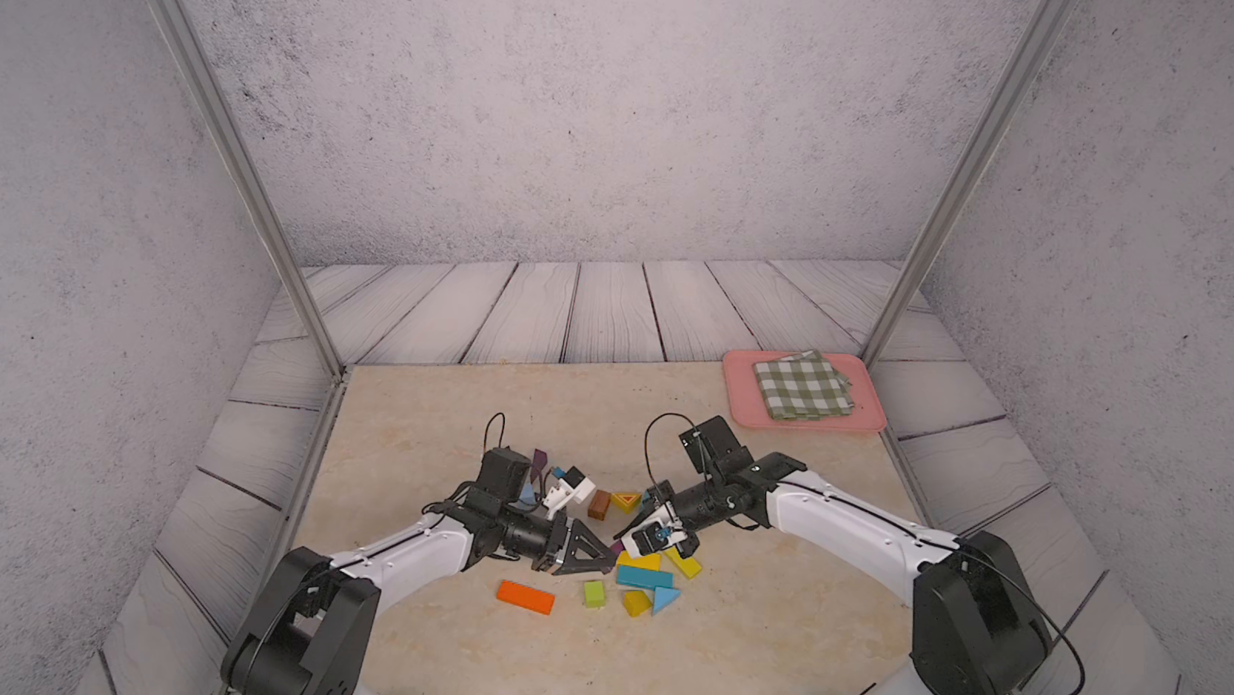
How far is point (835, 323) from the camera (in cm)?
119.7
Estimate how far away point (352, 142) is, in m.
0.906
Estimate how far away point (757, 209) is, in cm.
99.8
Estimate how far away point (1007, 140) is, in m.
0.865
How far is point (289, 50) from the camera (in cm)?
80.5
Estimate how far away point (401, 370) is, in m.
1.247
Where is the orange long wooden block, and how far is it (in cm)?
(509, 593), 91.5 cm
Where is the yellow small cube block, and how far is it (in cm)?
(636, 603), 87.4 cm
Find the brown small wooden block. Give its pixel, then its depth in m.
(599, 507), 0.995 m
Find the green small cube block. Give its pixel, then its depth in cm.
(594, 593), 88.0 cm
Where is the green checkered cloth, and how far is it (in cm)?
(800, 385), 118.0 cm
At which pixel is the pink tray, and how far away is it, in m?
(743, 386), 1.199 m
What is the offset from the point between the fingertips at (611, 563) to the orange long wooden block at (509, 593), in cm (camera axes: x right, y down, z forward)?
-15.7, 8.8, 14.3
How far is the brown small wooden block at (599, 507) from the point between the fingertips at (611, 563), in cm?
22.6
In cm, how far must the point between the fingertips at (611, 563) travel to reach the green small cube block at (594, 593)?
13.4
